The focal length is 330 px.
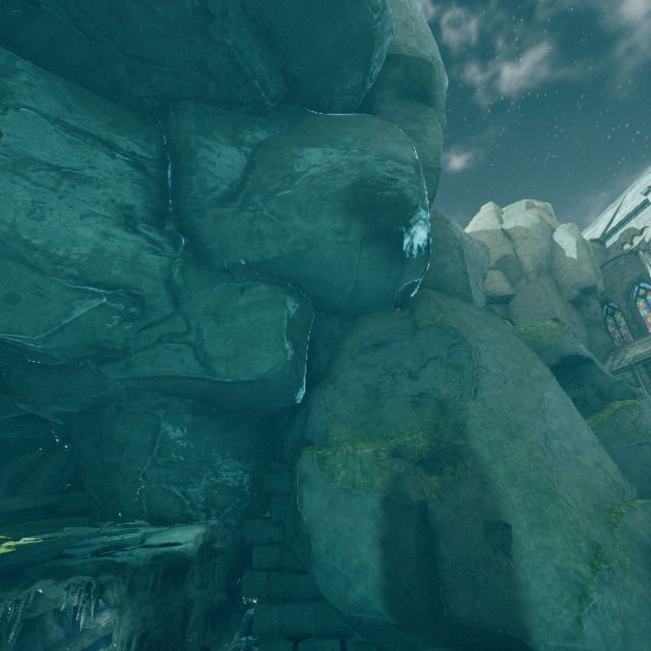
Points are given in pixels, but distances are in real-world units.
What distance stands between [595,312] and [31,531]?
1575 inches

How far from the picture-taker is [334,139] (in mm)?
5684

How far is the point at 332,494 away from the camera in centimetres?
412

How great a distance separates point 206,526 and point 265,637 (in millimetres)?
22025

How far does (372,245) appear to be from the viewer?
5.30 metres

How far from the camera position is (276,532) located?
21.4 ft

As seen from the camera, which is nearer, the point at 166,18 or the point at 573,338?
the point at 166,18

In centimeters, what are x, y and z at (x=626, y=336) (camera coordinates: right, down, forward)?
(3500, 124, 3791)

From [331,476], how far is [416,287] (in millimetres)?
4214

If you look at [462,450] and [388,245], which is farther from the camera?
[388,245]

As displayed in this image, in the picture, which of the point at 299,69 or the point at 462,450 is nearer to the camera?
the point at 462,450

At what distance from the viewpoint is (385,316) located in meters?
6.63

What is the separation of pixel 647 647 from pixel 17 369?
8407 millimetres

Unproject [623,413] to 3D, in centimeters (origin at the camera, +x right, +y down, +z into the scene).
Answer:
(566, 167, 620)

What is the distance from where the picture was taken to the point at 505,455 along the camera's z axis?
419cm

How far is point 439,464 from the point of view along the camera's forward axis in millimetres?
4254

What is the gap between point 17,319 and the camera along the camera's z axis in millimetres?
4246

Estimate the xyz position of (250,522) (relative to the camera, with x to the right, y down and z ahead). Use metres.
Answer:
(-1.54, 4.06, 6.71)

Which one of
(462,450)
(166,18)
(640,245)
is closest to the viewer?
(462,450)

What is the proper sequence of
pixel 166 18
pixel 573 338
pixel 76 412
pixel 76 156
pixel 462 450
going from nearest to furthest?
pixel 462 450, pixel 166 18, pixel 76 156, pixel 76 412, pixel 573 338

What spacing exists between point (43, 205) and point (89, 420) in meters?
3.50

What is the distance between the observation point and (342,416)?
5242 mm

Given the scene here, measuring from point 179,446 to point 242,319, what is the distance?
8.07 ft
